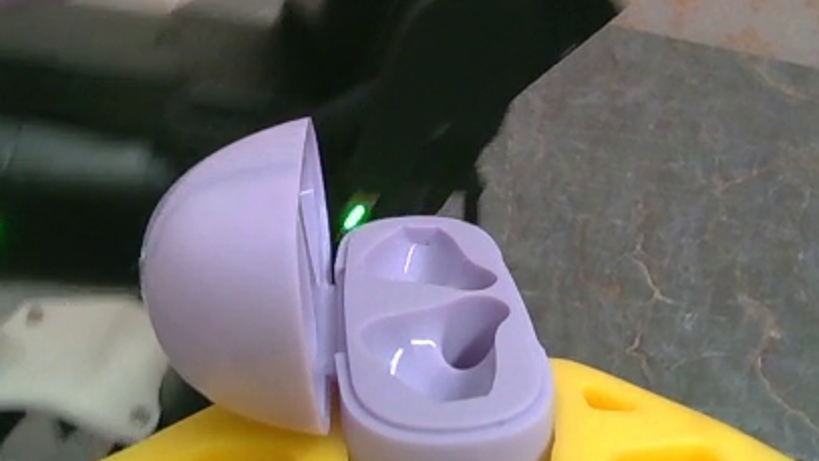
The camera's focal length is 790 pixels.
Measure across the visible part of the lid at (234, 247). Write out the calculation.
Physical span ≈ 2.5 cm
Opposite edges: (225, 149), (250, 418)
Apparent span = √((250 − 225)² + (418 − 149)²) = 270 px
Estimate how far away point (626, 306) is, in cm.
46.1
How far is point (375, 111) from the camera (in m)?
0.167
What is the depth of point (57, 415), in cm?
23.3
